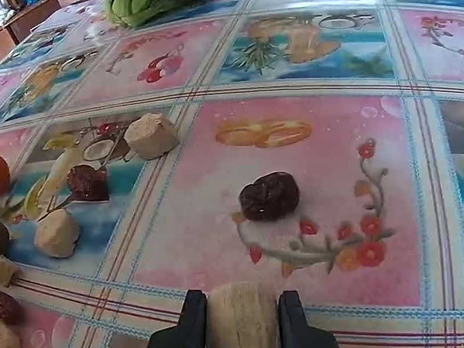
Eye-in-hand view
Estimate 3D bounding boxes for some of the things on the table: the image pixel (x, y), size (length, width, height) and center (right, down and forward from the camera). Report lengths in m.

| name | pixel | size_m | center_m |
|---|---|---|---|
| dark red dried date | [273, 196] | [0.025, 0.013, 0.016] | [0.016, 0.011, 0.150] |

